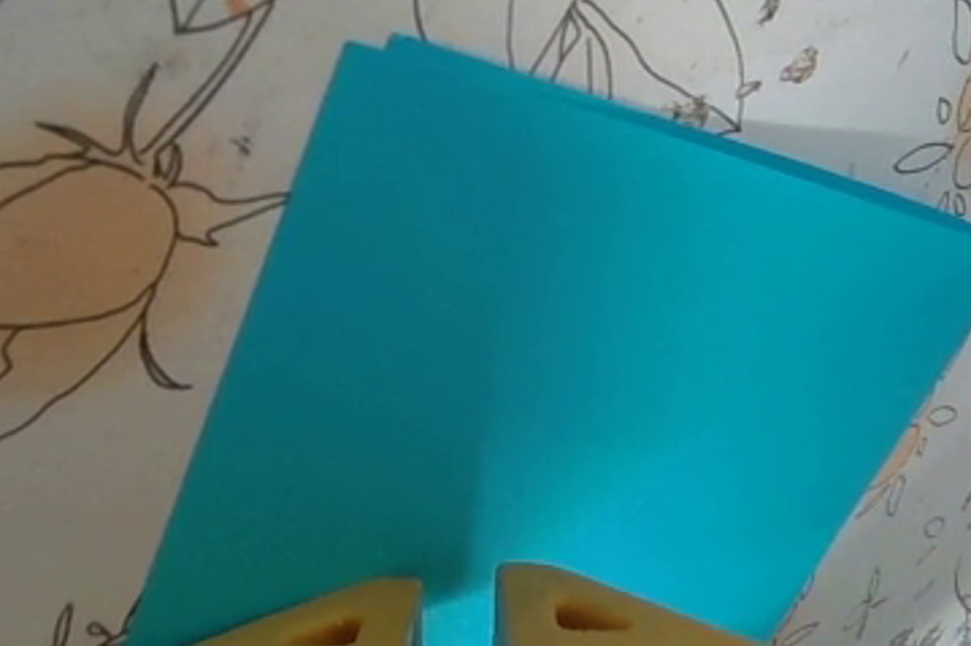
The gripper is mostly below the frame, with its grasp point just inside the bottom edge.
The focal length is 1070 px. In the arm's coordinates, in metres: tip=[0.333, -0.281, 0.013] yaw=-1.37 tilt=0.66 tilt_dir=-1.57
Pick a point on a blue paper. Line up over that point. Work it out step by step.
Blue paper: pixel (599, 339)
Spot straight below the gripper: (444, 607)
Gap right in the image: about 0.016 m
Gap up in the image: about 0.022 m
Image right, in the arm's axes = (cos(yaw), sin(yaw)) = (cos(-1.37), sin(-1.37)) = (0.199, -0.980)
Image up, in the arm's axes = (-sin(yaw), cos(yaw)) = (0.980, 0.199)
Move = gap right * image right + gap up * image up = 0.016 * (0.199, -0.980) + 0.022 * (0.980, 0.199) = (0.025, -0.011) m
New position = tip + move = (0.333, -0.281) + (0.025, -0.011) = (0.358, -0.292) m
Length of the move = sqrt(0.025^2 + (-0.011)^2) = 0.027 m
Already lined up (within 0.02 m)? 0.027 >= 0.02, so no
